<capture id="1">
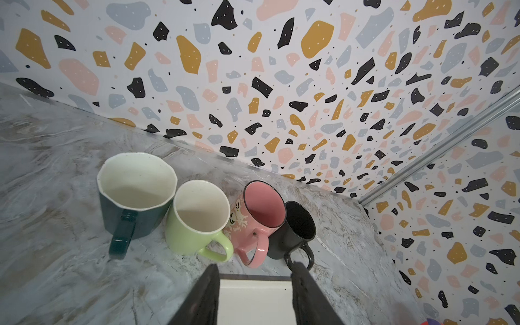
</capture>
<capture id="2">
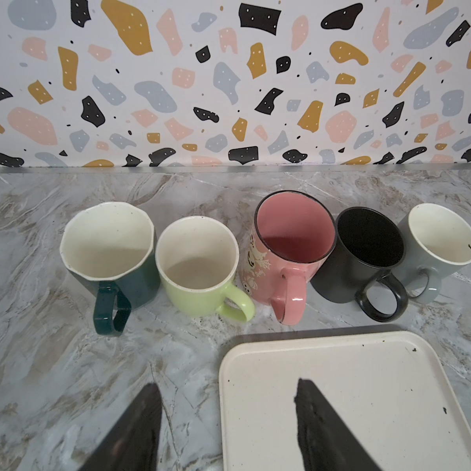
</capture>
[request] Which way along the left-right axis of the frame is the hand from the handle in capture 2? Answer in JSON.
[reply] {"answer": "left"}
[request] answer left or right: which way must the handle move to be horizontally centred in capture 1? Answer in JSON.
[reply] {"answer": "right"}
